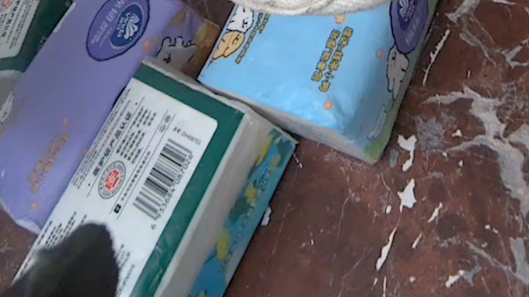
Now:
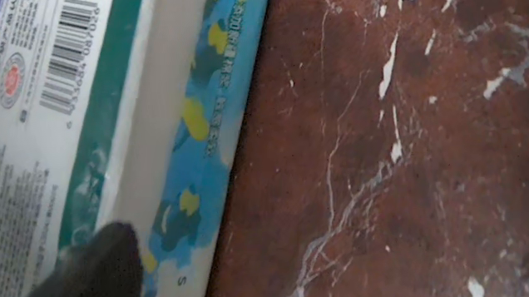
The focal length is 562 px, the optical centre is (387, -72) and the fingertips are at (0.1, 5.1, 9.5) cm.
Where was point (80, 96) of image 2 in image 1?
[166, 209]
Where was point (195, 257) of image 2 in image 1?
out of view
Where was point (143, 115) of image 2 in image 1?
[198, 235]
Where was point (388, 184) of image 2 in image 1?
out of view
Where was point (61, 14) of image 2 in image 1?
[163, 148]
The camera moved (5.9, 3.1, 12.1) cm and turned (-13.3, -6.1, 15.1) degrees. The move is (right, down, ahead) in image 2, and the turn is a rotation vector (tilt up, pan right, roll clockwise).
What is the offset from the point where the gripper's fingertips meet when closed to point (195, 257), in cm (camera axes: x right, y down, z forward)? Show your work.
Match in image 1: out of view, so can't triangulate
Depth ≈ 18.7 cm
Right of the camera ≈ -6.4 cm
Down from the camera ≈ 10.2 cm
Offset = (right, down, depth) − fingertips = (-6.4, 10.2, 18.7) − (0.1, 5.1, 9.5) = (-6.5, 5.1, 9.2) cm
Between the fingers? no
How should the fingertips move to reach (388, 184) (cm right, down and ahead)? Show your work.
Match in image 1: out of view, so can't triangulate
Depth ≈ 16.6 cm
Right of the camera ≈ 0.0 cm
Down from the camera ≈ 7.1 cm
Offset = (right, down, depth) − fingertips = (0.0, 7.1, 16.6) − (0.1, 5.1, 9.5) = (-0.1, 2.0, 7.1) cm
Between the fingers? no
